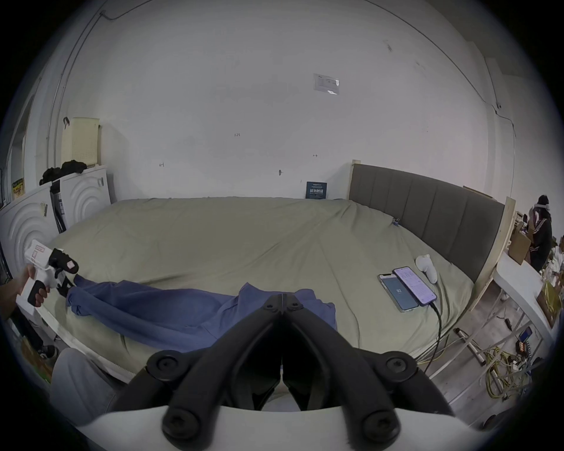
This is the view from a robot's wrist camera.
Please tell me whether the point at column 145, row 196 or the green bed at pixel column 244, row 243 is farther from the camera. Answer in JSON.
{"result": "point at column 145, row 196"}
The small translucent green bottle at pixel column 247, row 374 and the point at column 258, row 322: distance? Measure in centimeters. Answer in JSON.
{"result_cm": null}
